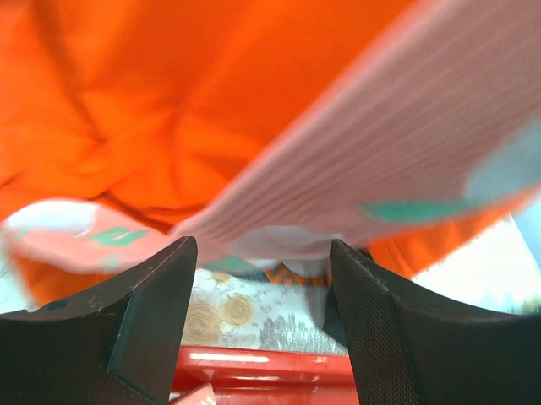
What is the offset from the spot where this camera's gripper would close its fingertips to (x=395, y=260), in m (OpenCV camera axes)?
(0.083, 0.016, 0.056)

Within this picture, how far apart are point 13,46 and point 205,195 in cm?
22.3

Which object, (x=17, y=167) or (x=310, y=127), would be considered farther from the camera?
(x=17, y=167)

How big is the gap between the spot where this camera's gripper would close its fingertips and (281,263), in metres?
0.213

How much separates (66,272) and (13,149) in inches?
4.54

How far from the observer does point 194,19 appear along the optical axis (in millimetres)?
249

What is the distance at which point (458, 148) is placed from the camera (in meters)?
0.102

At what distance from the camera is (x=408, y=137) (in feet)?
0.320

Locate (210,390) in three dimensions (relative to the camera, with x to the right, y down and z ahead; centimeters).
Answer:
(-4.1, 14.2, 25.3)

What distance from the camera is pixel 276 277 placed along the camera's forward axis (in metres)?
0.349

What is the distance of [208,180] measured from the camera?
0.299 meters

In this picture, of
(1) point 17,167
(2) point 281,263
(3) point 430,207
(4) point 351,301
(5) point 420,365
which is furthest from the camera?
(2) point 281,263

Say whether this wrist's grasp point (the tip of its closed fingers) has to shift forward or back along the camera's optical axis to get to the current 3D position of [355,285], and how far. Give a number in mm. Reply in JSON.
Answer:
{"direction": "back", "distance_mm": 41}

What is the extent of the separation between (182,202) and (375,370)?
0.244m

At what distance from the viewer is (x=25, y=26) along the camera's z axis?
0.311 metres

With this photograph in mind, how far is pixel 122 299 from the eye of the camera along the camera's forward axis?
80mm

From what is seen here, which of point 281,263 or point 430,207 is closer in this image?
point 430,207

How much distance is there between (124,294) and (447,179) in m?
0.111

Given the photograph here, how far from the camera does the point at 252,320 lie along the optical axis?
32.2 centimetres

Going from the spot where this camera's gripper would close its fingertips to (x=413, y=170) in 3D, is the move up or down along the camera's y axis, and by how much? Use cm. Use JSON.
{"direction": "up", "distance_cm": 3.0}

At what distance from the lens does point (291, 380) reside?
26.3cm

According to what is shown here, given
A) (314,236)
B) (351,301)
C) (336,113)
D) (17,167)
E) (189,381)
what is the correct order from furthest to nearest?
(17,167) > (189,381) > (314,236) > (351,301) > (336,113)

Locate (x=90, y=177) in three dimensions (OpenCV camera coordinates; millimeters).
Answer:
(-157, -25, 297)

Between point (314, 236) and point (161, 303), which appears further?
point (314, 236)

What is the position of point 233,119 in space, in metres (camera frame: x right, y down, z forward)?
(-0.024, -0.069, 0.266)

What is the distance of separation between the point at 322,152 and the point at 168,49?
0.730ft

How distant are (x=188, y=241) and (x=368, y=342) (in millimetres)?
80
